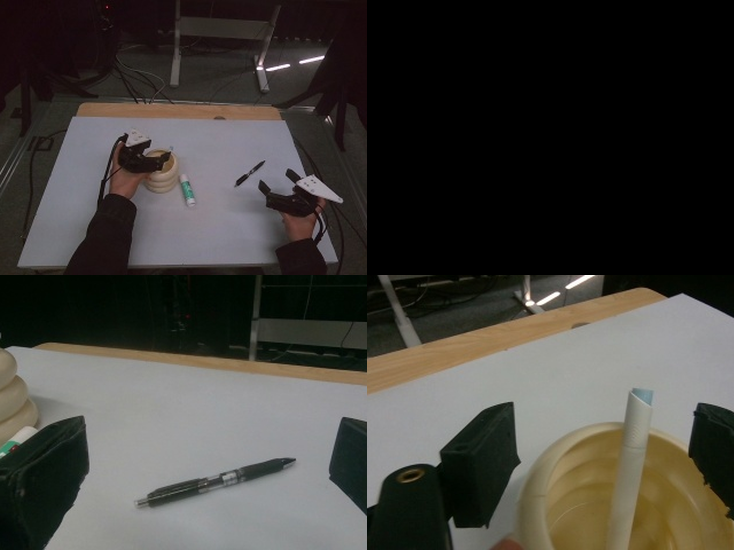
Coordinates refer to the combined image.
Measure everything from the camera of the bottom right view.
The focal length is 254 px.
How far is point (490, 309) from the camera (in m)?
1.637
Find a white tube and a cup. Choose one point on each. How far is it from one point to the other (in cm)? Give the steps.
White tube: pixel (633, 463), depth: about 12.0 cm
Cup: pixel (566, 463), depth: about 13.0 cm
Difference in the image plane: about 3.2 cm
Depth difference = 13.0 - 12.0 = 1.0 cm
Distance = sqrt(difference in the image plane^2 + depth difference^2) = sqrt(3.2^2 + 1.0^2) = 3.4 cm
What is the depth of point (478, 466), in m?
0.069
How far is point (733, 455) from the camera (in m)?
0.074
